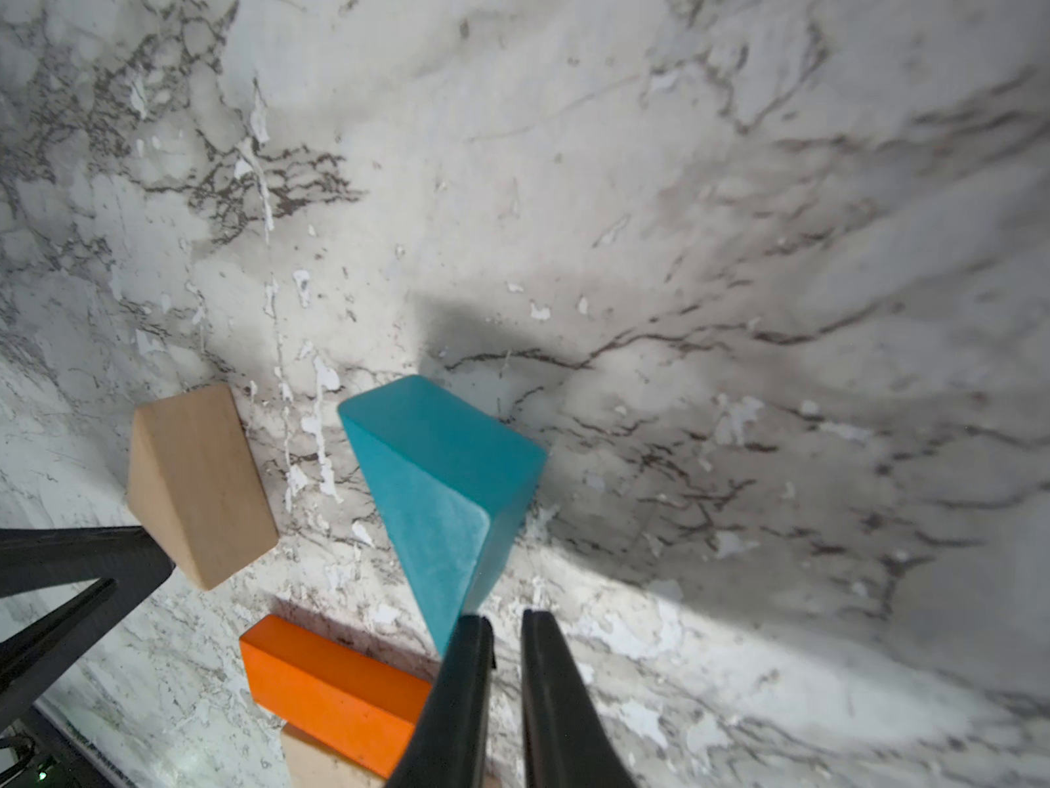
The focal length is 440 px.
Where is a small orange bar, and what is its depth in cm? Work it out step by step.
Location: (331, 691)
Opposite edges: (306, 732), (343, 647)
Size in pixels = √((343 − 306)² + (732 − 647)²) = 93 px
True size ≈ 3.1 cm
Distance from the camera = focal length × true size ÷ size in pixels = 440 × 3.1 ÷ 93 = 14.7 cm
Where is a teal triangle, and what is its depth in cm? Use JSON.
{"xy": [449, 469], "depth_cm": 8.7}
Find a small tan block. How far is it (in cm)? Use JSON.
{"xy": [195, 490], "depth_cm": 14.0}
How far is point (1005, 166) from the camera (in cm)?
6.2
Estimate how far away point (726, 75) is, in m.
0.07
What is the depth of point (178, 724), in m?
0.25
